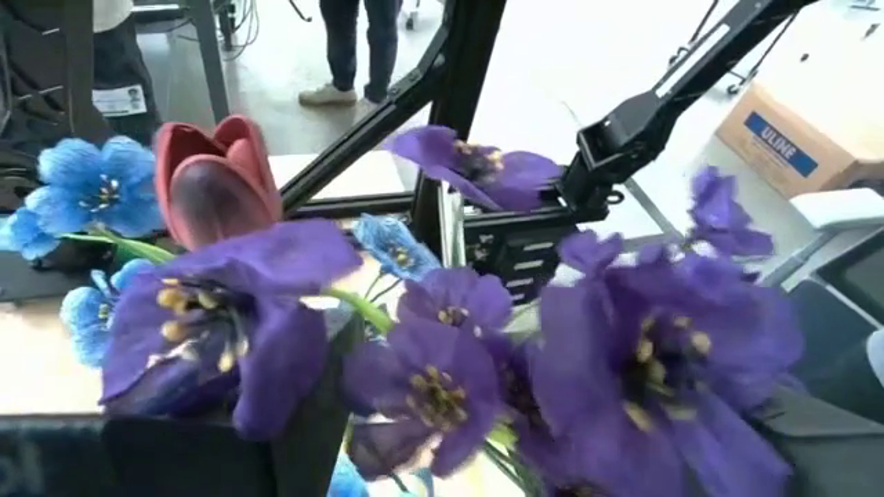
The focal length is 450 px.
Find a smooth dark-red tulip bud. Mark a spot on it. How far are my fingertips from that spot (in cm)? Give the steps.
Where the fingertips would meet: at (486, 330), depth ≈ 11.0 cm
Smooth dark-red tulip bud: at (212, 177), depth ≈ 12.0 cm
Forward = object depth - fingertip depth = 12.0 - 11.0 = 1.0 cm
Right of the fingertips ≈ -7.3 cm
Down from the fingertips ≈ -3.9 cm
Straight-line distance = √(forward² + right² + down²) = √(1.0² + (-7.3)² + (-3.9)²) = 8.3 cm
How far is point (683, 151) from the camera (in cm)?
255.2
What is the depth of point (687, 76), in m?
0.489
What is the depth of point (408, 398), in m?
0.086
